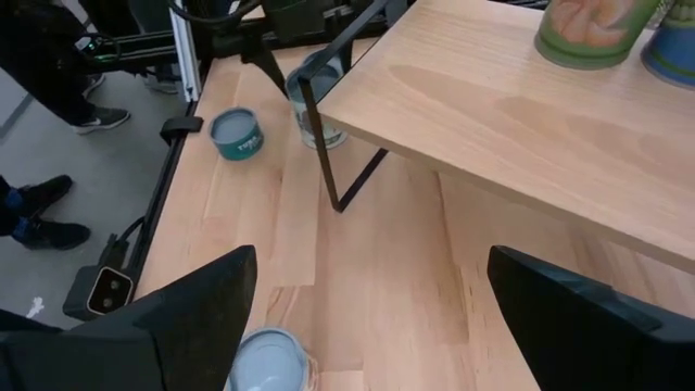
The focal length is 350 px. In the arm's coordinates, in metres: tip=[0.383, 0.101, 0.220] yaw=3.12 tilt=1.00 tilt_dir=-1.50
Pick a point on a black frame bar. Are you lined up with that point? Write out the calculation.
Black frame bar: at (339, 48)
Going straight down, the gripper lands at: (397, 380)
Gap right in the image ≈ -0.021 m
Gap up in the image ≈ 0.189 m
Image right, in the arm's axes = (cos(yaw), sin(yaw)) = (cos(3.12), sin(3.12)) = (-1.000, 0.022)
Image up, in the arm's axes = (-sin(yaw), cos(yaw)) = (-0.022, -1.000)
Move = gap right * image right + gap up * image up = -0.021 * (-1.000, 0.022) + 0.189 * (-0.022, -1.000) = (0.017, -0.189) m
New position = tip + move = (0.383, 0.101) + (0.017, -0.189) = (0.400, -0.088) m
Distance to move = sqrt(0.017^2 + (-0.189)^2) = 0.190 m
Lined up (within 0.02 m)? 0.190 >= 0.02, so no
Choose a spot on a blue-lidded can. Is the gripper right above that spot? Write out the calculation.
Blue-lidded can: at (235, 131)
Going straight down, the gripper lands at: (397, 380)
Gap right in the image ≈ -0.179 m
Gap up in the image ≈ 0.280 m
Image right, in the arm's axes = (cos(yaw), sin(yaw)) = (cos(3.12), sin(3.12)) = (-1.000, 0.022)
Image up, in the arm's axes = (-sin(yaw), cos(yaw)) = (-0.022, -1.000)
Move = gap right * image right + gap up * image up = -0.179 * (-1.000, 0.022) + 0.280 * (-0.022, -1.000) = (0.173, -0.284) m
New position = tip + move = (0.383, 0.101) + (0.173, -0.284) = (0.556, -0.183) m
Distance to move = sqrt(0.173^2 + (-0.284)^2) = 0.333 m
Lined up (within 0.02 m)? 0.333 >= 0.02, so no
